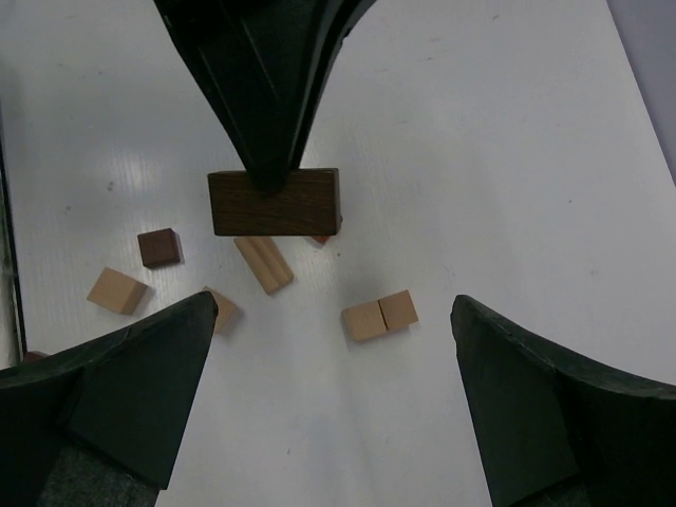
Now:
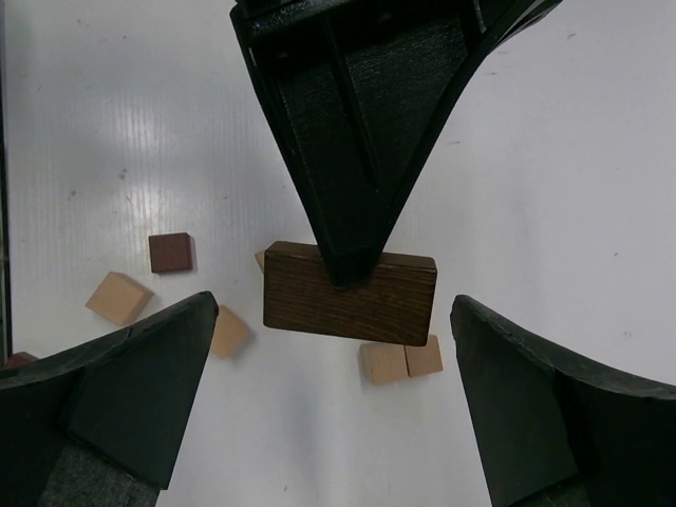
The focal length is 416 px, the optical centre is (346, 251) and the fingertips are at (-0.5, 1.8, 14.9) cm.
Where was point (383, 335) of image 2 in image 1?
[302, 229]
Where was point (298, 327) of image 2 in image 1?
[238, 232]
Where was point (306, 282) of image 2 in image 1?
[240, 194]
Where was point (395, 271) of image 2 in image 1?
[301, 176]
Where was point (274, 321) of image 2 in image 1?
[221, 230]
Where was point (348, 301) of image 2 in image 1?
[271, 205]
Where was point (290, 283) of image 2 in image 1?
[229, 197]
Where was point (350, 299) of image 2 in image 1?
[273, 203]
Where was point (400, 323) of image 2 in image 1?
[313, 218]
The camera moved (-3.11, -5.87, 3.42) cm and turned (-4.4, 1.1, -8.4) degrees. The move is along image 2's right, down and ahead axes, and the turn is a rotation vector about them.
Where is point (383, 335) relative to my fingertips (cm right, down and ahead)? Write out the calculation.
Match in image 1: (302, 229)
Lens distortion: small
Corrected for the turn = (302, 229) rotated by (4.4, -1.1, 8.4) degrees = (300, 190)
Disparity in y = 190 - 335 = -145 px
Pixels from centre = 190 - 251 = -61 px
Depth = (focal length * move down - pixels from centre * move ahead) / disparity = (416 * (-5.87) - (-61) * 3.42) / (-145) = (-2441.92 - (-208.62)) / (-145) = -2233.3 / (-145) = 15.4 cm
Right of the camera = (x - centre x) * depth / focal length = (383 - 346) * 15.4 / 416 = 1.4 cm
Down from the camera = (y - centre y) * depth / focal length = (335 - 251) * 15.4 / 416 = 3.1 cm
From the fingertips = (right, down, depth) - fingertips = (1.4, 3.1, 15.4) - (-0.5, 1.8, 14.9) = (1.9, 1.3, 0.5) cm
Between the fingers? maybe
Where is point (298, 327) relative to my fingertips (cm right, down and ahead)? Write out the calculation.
Match in image 1: (238, 232)
Lens distortion: small
Corrected for the turn = (238, 232) rotated by (4.4, -1.1, 8.4) degrees = (235, 183)
Disparity in y = 183 - 327 = -144 px
Pixels from centre = 183 - 251 = -68 px
Depth = (focal length * move down - pixels from centre * move ahead) / disparity = (416 * (-5.87) - (-68) * 3.42) / (-144) = (-2441.92 - (-232.56)) / (-144) = -2209.36 / (-144) = 15.3 cm
Right of the camera = (x - centre x) * depth / focal length = (298 - 346) * 15.3 / 416 = -1.8 cm
Down from the camera = (y - centre y) * depth / focal length = (327 - 251) * 15.3 / 416 = 2.8 cm
From the fingertips = (right, down, depth) - fingertips = (-1.8, 2.8, 15.3) - (-0.5, 1.8, 14.9) = (-1.3, 1.0, 0.4) cm
Between the fingers? yes
